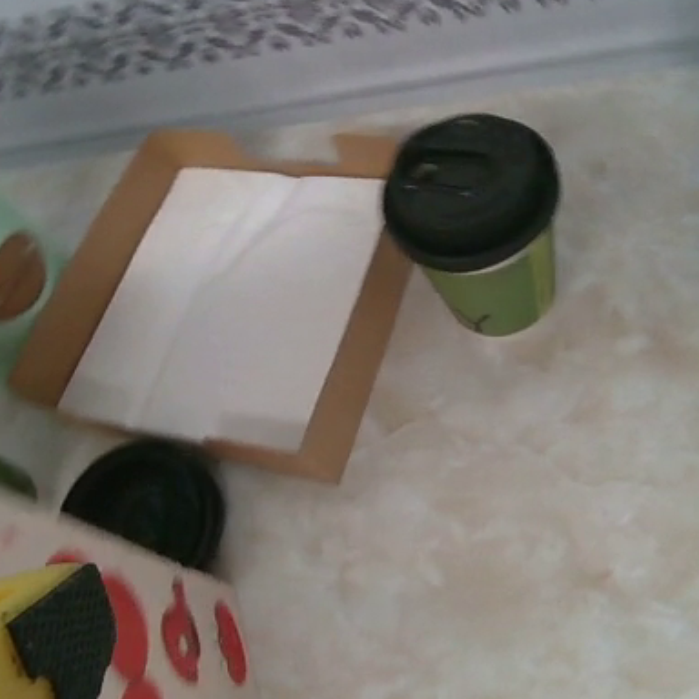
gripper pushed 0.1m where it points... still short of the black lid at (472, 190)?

Yes.

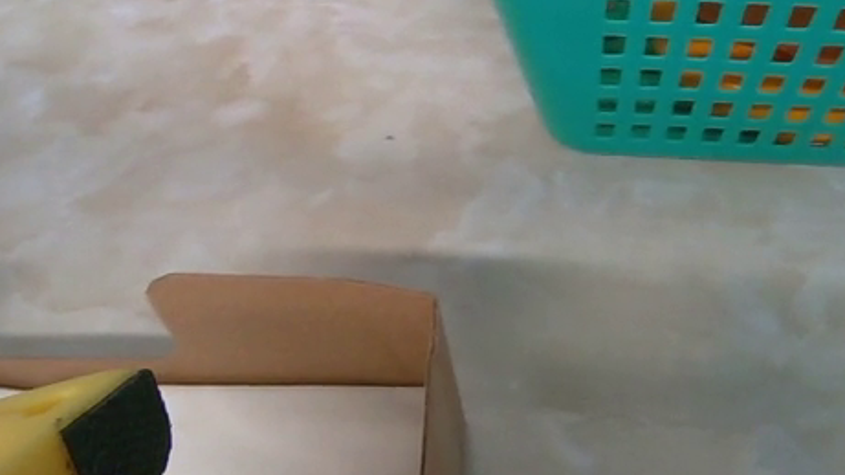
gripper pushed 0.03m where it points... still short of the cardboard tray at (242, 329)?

Yes.

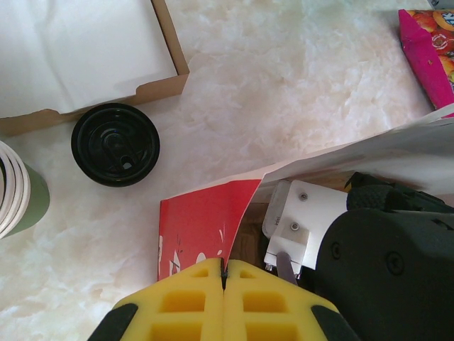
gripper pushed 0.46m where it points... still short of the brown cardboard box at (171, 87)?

No.

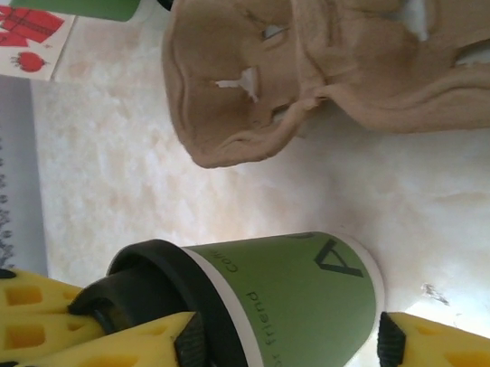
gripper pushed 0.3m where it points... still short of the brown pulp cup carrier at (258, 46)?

No.

